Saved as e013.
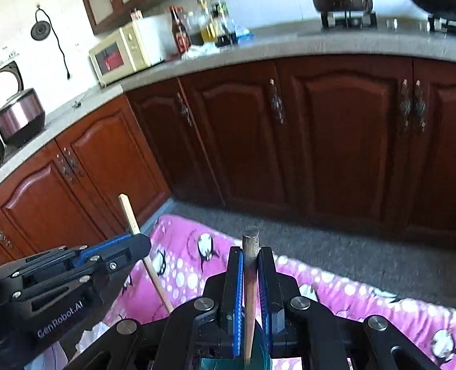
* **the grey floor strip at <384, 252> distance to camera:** 83.4 cm
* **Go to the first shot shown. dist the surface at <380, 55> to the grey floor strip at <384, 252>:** 74.1 cm
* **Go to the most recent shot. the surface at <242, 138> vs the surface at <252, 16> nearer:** the surface at <242, 138>
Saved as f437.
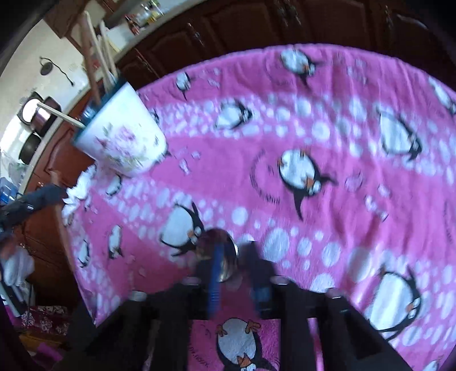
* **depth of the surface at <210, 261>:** 9.4 cm
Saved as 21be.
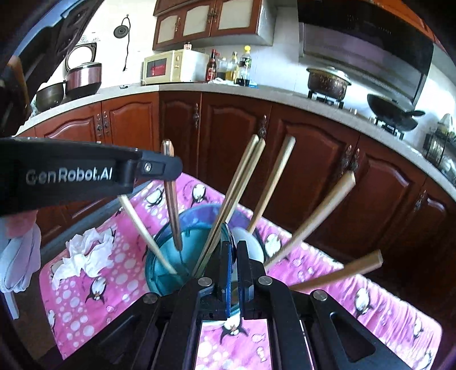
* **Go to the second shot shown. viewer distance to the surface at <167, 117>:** 27.1 cm
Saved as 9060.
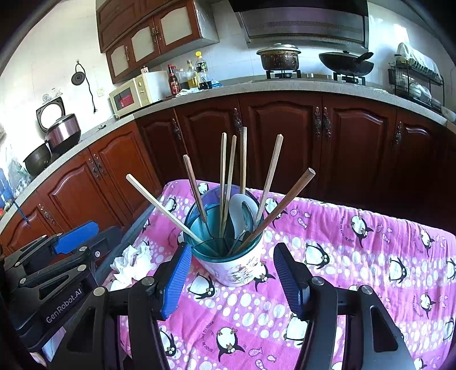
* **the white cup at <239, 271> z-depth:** 24.2 cm
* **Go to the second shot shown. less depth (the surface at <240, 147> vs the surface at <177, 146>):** the surface at <240, 147>
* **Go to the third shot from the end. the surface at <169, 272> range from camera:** 14.2 cm
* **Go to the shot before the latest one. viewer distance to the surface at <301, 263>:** 25.9 cm
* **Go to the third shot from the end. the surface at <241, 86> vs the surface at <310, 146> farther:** the surface at <241, 86>
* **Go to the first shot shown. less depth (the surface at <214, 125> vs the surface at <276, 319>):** the surface at <276, 319>
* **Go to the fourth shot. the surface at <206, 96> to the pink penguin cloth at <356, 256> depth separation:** 51.3 cm
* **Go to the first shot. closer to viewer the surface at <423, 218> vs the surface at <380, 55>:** the surface at <380, 55>
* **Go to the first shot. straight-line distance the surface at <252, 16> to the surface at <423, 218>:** 123.1 cm
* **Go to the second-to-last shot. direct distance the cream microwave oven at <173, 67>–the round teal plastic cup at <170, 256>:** 139.6 cm
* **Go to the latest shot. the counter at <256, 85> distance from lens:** 66.2 cm
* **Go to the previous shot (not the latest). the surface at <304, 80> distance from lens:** 93.6 cm
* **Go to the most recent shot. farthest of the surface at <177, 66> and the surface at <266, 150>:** the surface at <177, 66>
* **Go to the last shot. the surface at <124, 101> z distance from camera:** 115.5 cm
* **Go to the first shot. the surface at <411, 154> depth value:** 59.9 cm
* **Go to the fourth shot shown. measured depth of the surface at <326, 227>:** 31.1 cm
